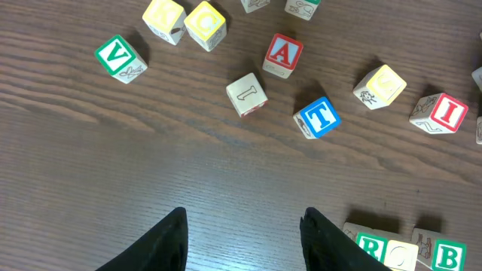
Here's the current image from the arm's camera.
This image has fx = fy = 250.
Were the photo reflected across its horizontal midline, where would the block at (x=121, y=60) end up, right or left?
Left.

A card covers exactly one half of the image, right or left. Which half must it be if the block at (x=121, y=60) is hidden?
Left.

Looking at a transparency of this image from its reverse side, is the wooden cube at (x=382, y=85) to the left or right?
Left.

Sweeping your eyes across from the right edge, would the wooden cube at (x=382, y=85) be seen after or before the midpoint?
Before.

